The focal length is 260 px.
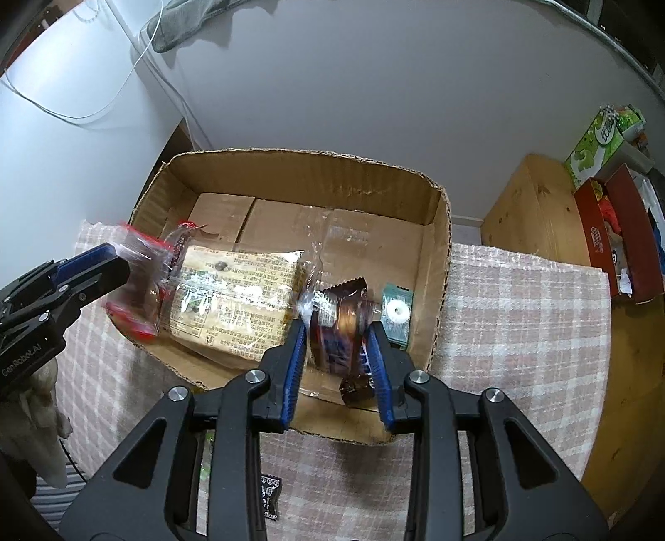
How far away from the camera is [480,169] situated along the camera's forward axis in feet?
2.053

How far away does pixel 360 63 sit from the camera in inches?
15.84

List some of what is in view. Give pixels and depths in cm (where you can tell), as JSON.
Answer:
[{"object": "wooden stool", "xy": [536, 208], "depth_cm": 47.9}, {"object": "open cardboard box", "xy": [304, 160], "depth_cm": 18.0}, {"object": "flat beige packet", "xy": [237, 291], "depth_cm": 17.0}, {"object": "brown chocolate bar", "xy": [339, 333]}, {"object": "small green mint packet", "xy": [397, 310], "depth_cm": 17.6}]

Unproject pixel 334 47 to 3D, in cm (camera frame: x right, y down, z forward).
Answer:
(0.1, -42.2, 37.2)

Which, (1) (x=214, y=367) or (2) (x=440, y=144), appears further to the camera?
(2) (x=440, y=144)

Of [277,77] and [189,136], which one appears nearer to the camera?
[277,77]

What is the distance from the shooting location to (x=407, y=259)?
19.6 cm

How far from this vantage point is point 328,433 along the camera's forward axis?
0.380ft

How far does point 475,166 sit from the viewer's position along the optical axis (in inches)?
24.36

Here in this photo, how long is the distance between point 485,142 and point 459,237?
0.462 m

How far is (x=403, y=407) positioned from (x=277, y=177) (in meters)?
0.192

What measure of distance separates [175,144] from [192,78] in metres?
0.252

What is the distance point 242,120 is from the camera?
23.12 inches

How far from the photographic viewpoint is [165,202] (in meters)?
0.216

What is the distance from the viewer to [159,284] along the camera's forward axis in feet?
0.571

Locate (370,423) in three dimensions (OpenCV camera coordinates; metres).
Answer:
(0.023, 0.101, 0.137)

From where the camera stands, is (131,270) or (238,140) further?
(238,140)

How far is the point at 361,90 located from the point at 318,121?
0.488 ft
